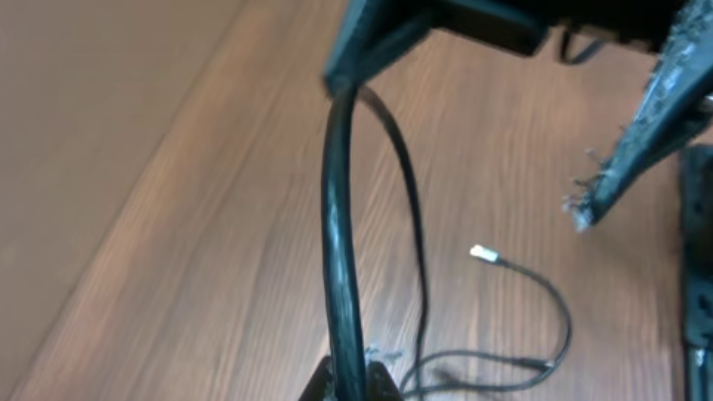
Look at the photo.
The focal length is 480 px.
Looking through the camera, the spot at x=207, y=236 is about 67 cm away.
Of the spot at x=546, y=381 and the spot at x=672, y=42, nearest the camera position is the spot at x=672, y=42.
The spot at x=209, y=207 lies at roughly 70 cm from the camera.
